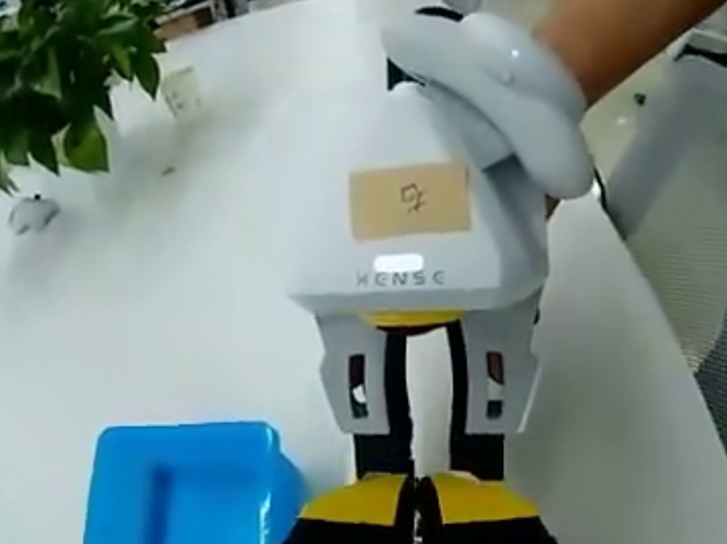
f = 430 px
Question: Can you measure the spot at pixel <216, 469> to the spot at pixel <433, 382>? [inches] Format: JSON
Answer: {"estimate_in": 5.8}

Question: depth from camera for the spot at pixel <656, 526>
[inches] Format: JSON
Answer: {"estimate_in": 6.3}

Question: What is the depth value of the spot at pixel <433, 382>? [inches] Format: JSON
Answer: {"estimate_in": 10.1}

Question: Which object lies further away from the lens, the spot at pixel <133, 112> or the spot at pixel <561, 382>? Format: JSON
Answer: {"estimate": "spot at pixel <133, 112>"}

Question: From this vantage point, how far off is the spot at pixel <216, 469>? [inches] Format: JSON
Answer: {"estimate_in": 9.3}

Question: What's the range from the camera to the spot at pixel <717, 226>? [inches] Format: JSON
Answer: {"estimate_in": 9.6}

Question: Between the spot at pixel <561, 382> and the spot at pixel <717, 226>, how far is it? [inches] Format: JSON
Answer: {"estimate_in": 7.1}

